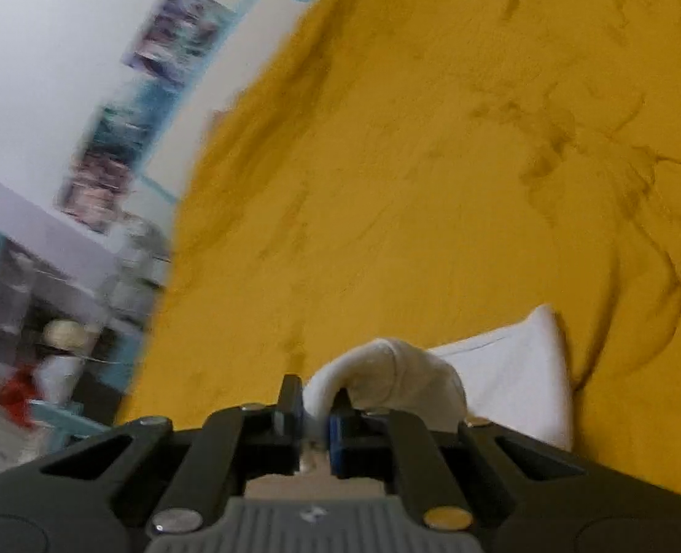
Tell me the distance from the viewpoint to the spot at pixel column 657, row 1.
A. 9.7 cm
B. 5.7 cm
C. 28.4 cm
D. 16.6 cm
C.
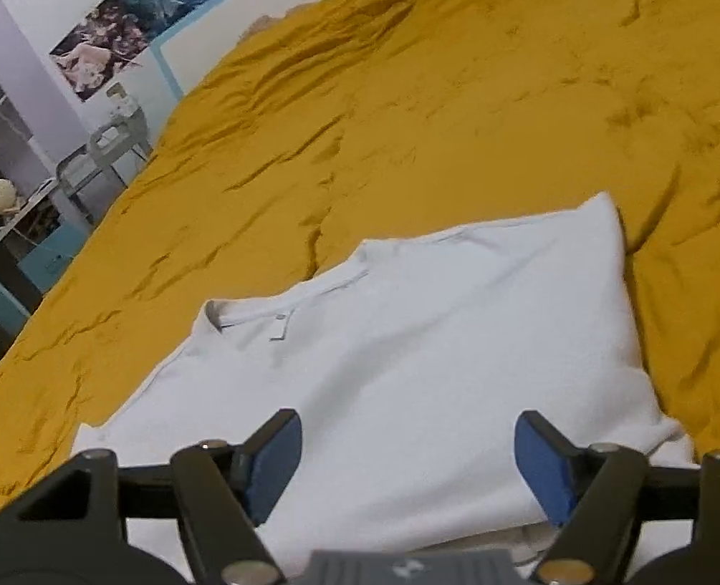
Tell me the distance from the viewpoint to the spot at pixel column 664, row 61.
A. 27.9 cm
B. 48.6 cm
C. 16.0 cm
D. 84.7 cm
B.
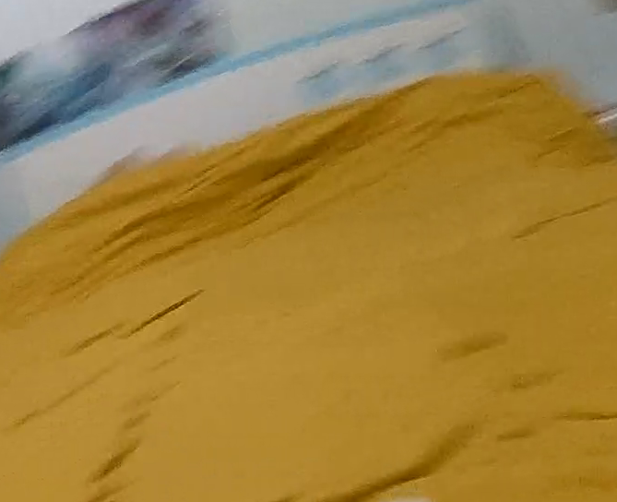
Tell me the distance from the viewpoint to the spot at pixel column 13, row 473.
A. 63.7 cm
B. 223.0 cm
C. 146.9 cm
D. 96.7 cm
A.
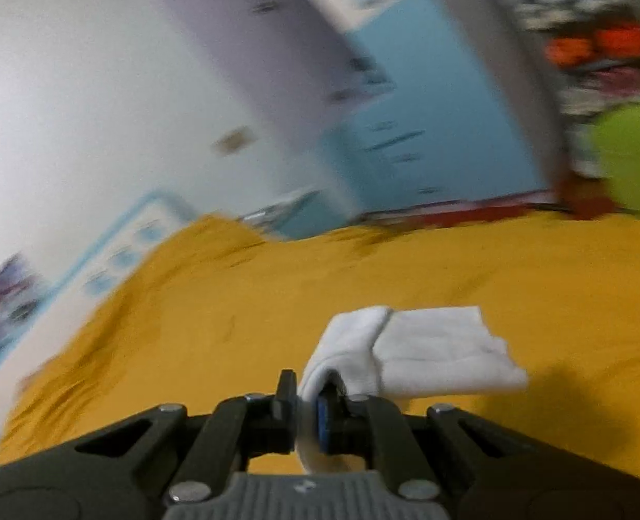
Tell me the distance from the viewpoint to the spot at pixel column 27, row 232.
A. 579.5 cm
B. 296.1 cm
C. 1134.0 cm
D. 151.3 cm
D.
